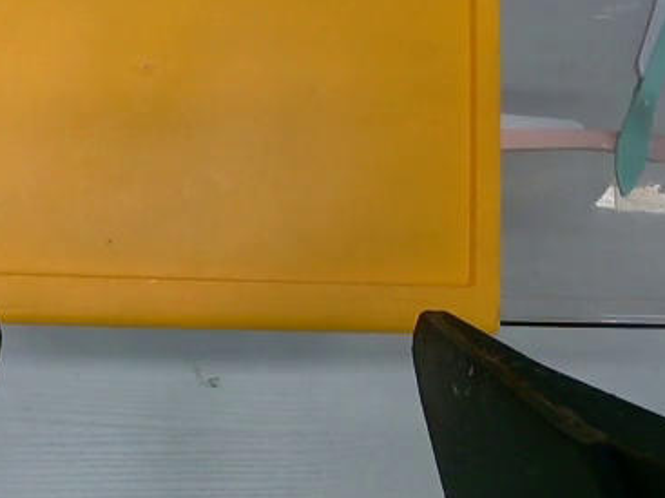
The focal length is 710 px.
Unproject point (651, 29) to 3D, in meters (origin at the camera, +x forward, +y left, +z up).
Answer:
(0.510, -0.214, 0.149)

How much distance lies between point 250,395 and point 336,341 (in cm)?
6.4

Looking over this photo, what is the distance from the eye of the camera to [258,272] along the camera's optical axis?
21.8cm

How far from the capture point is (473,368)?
0.393 feet

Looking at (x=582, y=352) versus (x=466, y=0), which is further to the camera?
(x=582, y=352)

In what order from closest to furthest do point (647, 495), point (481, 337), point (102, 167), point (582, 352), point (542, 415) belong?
point (647, 495) < point (542, 415) < point (481, 337) < point (102, 167) < point (582, 352)

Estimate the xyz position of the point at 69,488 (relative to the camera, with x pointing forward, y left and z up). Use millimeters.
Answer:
(418, 161, -147)

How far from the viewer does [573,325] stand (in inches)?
19.19

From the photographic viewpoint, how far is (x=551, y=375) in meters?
0.110

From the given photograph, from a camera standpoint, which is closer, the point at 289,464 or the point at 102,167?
the point at 102,167

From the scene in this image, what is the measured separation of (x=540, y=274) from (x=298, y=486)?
0.683 feet

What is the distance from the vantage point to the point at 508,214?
48.3 cm

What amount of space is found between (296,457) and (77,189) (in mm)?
286

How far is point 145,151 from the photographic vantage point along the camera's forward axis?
0.702ft

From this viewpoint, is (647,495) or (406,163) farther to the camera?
(406,163)

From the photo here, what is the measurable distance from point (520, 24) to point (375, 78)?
0.302m

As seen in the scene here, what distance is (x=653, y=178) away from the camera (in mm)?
504

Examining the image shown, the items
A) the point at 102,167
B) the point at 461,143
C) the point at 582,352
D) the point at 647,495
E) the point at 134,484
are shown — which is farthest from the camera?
the point at 582,352

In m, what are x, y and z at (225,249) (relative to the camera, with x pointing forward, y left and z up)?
(0.217, 0.033, 0.000)

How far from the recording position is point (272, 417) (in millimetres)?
445

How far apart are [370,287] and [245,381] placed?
0.792 feet

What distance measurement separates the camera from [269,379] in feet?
1.465

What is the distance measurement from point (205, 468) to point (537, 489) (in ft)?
1.211
